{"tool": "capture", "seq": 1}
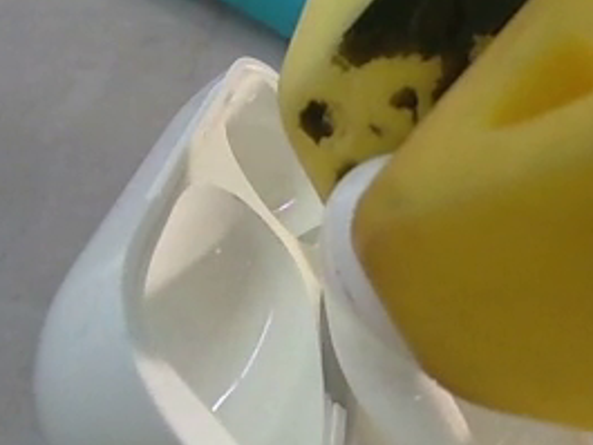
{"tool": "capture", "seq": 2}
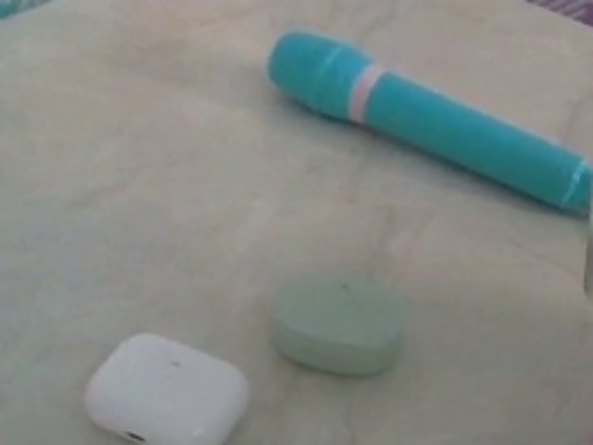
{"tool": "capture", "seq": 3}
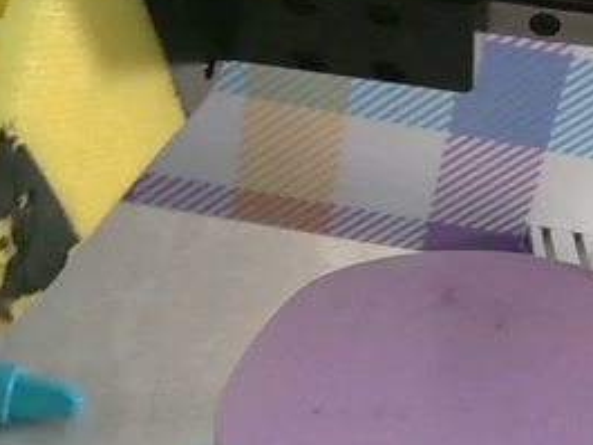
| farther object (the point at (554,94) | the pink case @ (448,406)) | the point at (554,94) |
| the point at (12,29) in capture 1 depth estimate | 46.6 cm |
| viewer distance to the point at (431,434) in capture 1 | 6.2 cm |
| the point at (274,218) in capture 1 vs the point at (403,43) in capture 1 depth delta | 2.0 cm |
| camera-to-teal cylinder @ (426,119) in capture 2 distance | 50.7 cm |
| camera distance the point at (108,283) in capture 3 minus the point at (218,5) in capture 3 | 47.3 cm |
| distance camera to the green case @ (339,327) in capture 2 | 38.3 cm |
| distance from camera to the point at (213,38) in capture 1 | 49.7 cm |
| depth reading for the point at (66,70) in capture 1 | 45.6 cm |
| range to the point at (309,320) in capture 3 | 8.5 cm |
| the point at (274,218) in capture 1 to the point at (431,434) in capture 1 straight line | 2.4 cm |
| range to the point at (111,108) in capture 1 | 44.6 cm |
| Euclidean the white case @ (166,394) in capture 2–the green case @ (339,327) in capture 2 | 7.6 cm |
